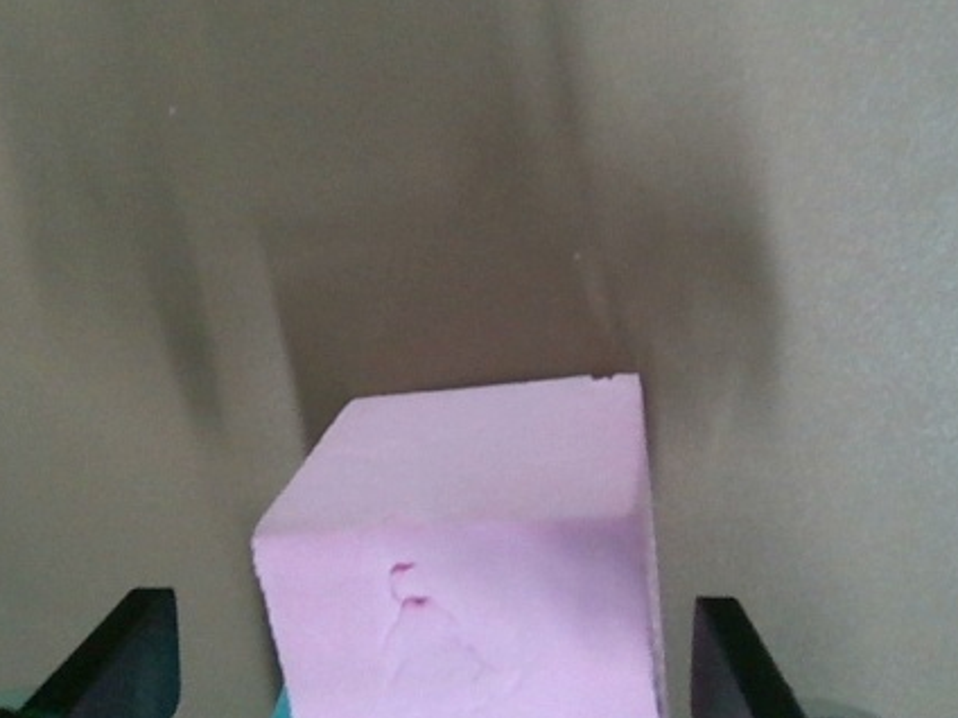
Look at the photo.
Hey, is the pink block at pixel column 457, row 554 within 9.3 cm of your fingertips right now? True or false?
true
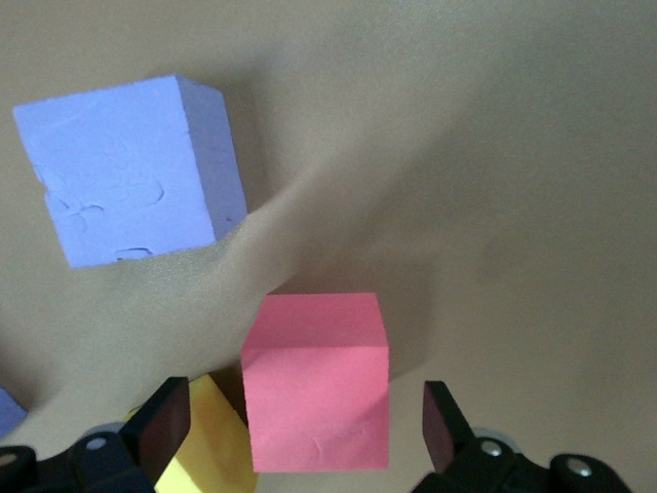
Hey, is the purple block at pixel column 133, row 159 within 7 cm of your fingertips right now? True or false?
false
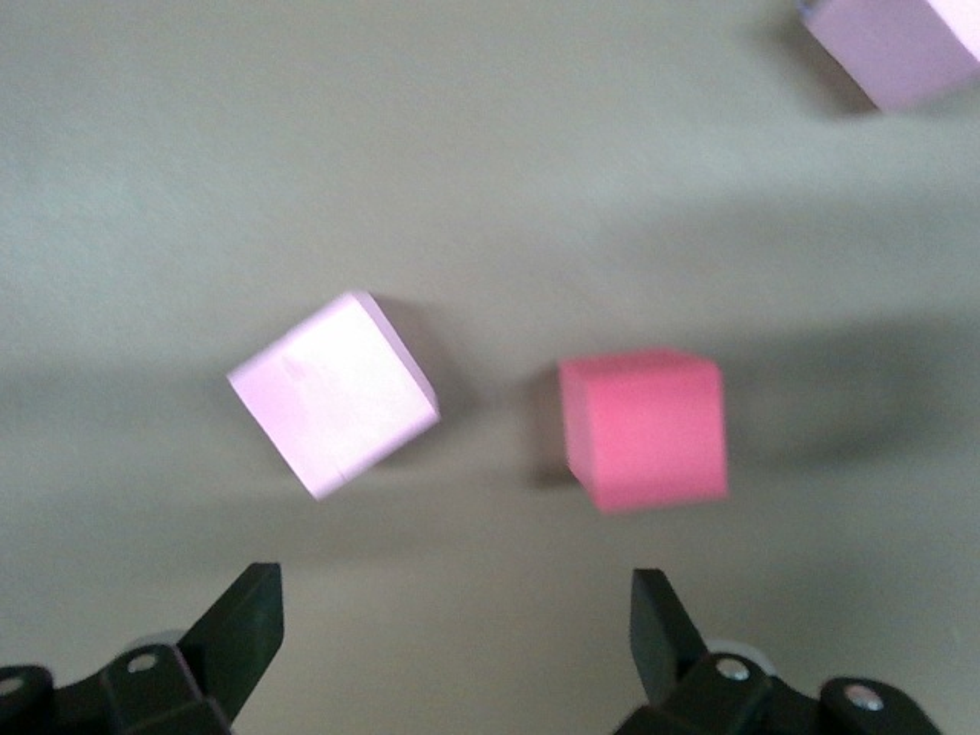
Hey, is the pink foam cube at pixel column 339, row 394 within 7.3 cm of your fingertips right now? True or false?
false
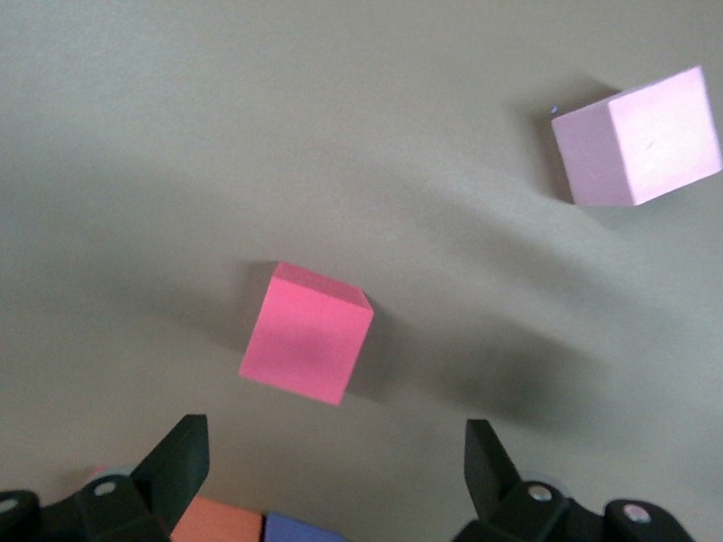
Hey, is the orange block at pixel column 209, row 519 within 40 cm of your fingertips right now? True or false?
true
